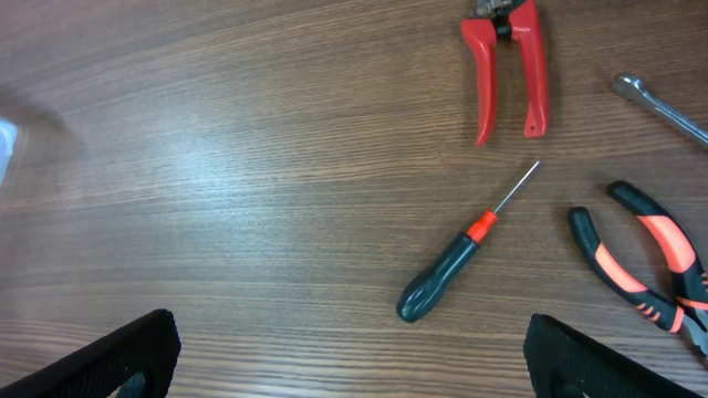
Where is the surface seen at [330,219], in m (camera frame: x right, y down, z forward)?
(-0.017, 0.018, 0.292)

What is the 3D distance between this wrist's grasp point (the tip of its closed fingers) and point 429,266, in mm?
172

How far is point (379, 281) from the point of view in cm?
27.8

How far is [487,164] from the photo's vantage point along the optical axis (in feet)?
0.858

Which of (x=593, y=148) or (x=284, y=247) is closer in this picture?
(x=593, y=148)

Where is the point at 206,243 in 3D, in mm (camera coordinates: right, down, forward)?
(-130, 41, 323)

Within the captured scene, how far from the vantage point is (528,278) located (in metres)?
0.249

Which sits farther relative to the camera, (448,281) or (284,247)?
(284,247)

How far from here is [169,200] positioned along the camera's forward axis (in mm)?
337

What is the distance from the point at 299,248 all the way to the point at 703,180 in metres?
0.280

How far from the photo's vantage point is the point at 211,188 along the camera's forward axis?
0.325 m

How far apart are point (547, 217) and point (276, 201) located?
20.9 centimetres

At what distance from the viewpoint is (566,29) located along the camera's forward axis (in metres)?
0.253

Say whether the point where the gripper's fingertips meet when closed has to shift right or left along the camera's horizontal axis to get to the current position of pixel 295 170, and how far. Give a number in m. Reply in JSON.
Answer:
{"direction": "left", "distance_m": 0.046}

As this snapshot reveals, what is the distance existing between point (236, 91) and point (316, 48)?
84 millimetres

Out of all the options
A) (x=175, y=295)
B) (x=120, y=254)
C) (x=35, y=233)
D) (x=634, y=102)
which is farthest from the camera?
(x=35, y=233)

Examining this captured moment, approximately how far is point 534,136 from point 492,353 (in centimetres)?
15.4

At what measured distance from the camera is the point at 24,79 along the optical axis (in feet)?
1.326

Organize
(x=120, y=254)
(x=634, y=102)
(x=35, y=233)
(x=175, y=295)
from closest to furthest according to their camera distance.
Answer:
(x=634, y=102) → (x=175, y=295) → (x=120, y=254) → (x=35, y=233)

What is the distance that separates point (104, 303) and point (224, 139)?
8.06 inches

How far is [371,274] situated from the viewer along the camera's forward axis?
0.280m

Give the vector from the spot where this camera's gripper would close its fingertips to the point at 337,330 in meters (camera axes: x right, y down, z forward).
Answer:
(-0.010, 0.070, 0.190)

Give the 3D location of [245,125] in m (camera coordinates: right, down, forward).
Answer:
(-0.094, -0.065, 0.320)

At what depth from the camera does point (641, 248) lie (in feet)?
0.760

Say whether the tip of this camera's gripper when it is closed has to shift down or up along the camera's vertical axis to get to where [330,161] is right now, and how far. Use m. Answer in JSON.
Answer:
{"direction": "up", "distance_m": 0.064}

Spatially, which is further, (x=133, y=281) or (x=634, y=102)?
(x=133, y=281)

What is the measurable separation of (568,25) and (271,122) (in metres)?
0.238
